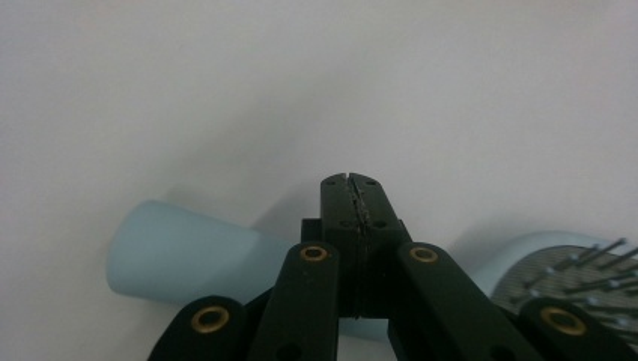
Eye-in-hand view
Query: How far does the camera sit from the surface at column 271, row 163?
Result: 134 millimeters.
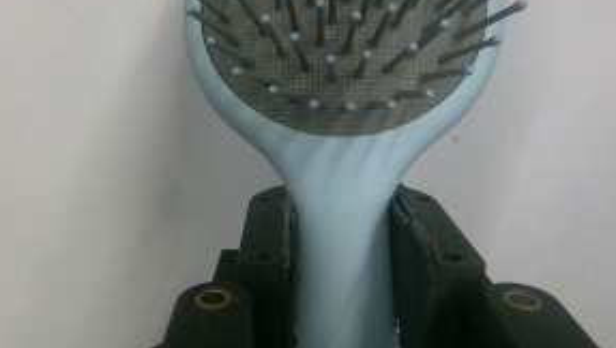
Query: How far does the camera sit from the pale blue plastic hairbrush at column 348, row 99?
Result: 92 millimeters.
